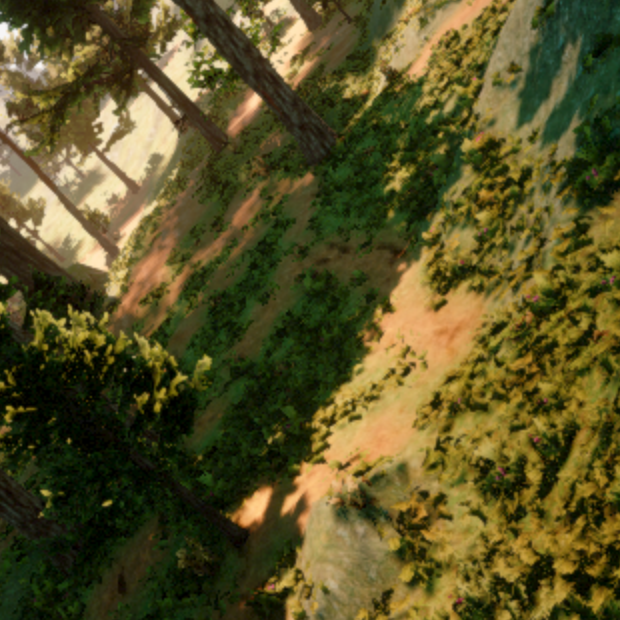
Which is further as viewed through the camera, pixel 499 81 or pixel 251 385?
pixel 251 385

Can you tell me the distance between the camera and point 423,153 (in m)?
14.8

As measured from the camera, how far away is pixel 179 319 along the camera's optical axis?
20.2 metres

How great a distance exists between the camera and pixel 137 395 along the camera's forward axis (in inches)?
360

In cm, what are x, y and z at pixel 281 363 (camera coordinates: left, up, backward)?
(70, -115, -1358)

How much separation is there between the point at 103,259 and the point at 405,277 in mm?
39395

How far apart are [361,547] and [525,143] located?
6.97 metres

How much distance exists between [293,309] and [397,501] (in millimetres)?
7572

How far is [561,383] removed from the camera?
7286 mm

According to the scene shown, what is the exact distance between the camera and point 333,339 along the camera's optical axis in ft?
41.8

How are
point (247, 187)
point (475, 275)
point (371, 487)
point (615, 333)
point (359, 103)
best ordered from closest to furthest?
point (615, 333), point (371, 487), point (475, 275), point (359, 103), point (247, 187)

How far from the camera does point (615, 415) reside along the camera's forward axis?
613 centimetres

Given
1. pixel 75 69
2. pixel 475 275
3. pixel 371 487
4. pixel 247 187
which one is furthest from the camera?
pixel 75 69

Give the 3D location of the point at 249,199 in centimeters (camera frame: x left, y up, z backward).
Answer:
(240, 403, -2367)

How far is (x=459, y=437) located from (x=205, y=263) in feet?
51.3

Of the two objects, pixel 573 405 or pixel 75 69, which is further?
pixel 75 69

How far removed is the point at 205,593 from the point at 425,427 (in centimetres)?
444

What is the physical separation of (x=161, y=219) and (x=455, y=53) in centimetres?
1779

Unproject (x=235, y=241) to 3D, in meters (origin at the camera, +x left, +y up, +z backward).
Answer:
(2.67, 2.29, -21.60)

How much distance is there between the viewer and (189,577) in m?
10.2

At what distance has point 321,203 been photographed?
1811 centimetres

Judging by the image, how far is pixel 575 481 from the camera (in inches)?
248

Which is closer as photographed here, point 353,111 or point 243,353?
point 243,353
